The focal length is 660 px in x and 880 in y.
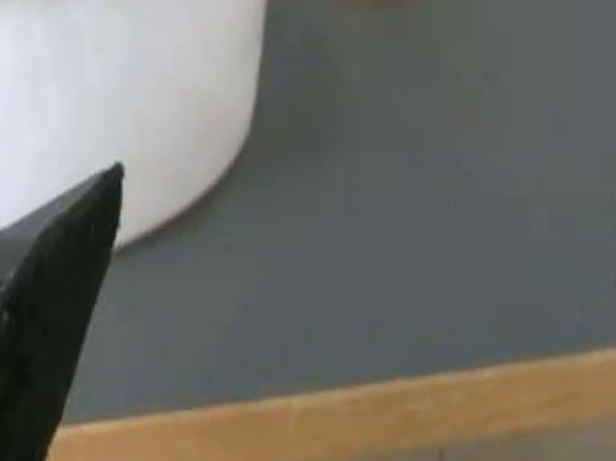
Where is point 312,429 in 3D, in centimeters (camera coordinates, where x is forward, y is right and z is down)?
(21.4, 0.1, 4.8)

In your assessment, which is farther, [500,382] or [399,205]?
[399,205]

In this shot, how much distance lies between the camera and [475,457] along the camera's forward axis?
3.766 ft

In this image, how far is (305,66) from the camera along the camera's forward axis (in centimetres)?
35.3

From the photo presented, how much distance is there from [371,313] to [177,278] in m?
0.07

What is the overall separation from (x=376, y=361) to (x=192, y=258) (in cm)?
7.8

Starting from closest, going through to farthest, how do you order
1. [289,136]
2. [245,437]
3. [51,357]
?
[51,357]
[245,437]
[289,136]

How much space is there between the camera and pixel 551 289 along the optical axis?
23.8cm

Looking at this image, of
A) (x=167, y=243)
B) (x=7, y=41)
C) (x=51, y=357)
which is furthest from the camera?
(x=167, y=243)

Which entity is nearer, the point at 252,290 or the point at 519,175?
the point at 252,290

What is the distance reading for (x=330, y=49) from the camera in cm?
36.9

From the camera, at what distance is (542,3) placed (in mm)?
415

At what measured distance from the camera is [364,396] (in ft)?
0.69

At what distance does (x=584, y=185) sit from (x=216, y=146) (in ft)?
0.51

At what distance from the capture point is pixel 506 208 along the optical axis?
0.27 m

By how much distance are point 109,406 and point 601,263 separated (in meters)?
0.18

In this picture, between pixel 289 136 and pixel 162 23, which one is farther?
pixel 289 136

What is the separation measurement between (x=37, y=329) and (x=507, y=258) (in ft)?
0.63

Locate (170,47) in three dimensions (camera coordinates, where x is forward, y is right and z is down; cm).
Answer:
(21.4, -4.5, -4.5)

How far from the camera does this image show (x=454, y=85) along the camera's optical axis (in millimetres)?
339

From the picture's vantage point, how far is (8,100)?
0.19m

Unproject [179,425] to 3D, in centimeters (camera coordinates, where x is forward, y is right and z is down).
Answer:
(20.7, -4.0, 4.6)

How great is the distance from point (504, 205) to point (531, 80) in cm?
9.6
